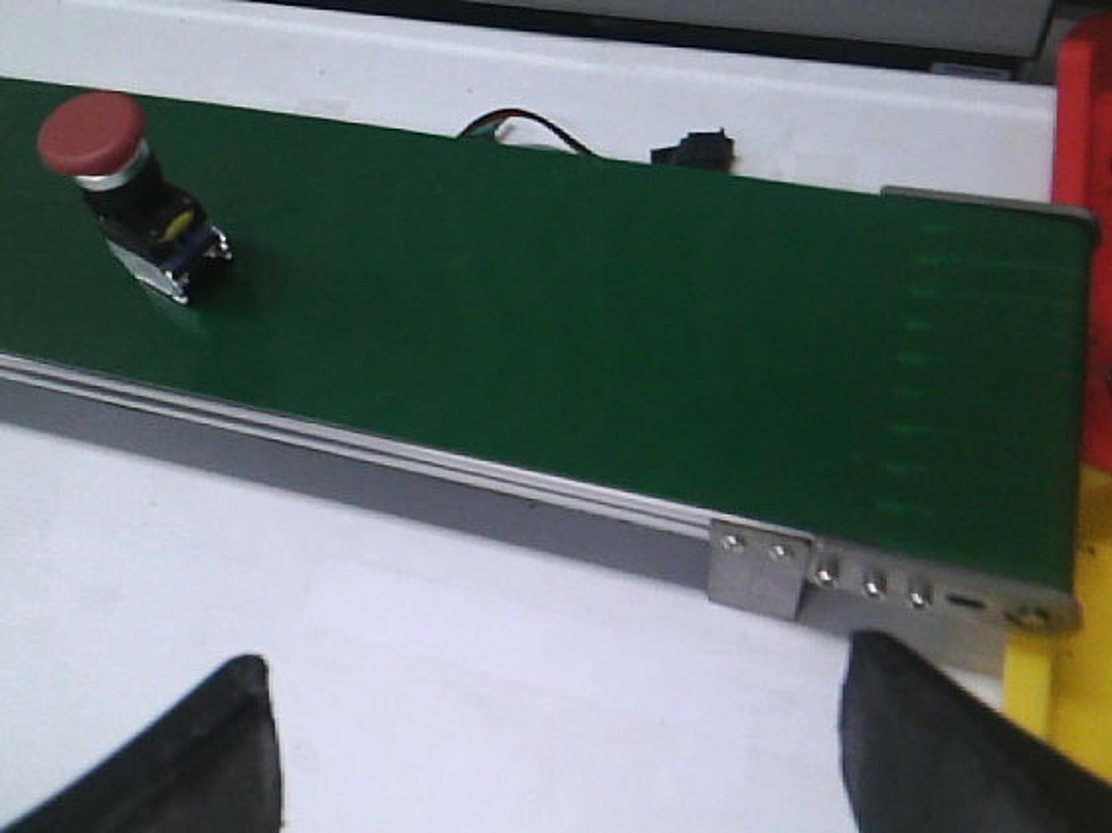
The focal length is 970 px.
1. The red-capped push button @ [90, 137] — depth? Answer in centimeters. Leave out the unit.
34.3
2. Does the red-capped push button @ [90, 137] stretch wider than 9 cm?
no
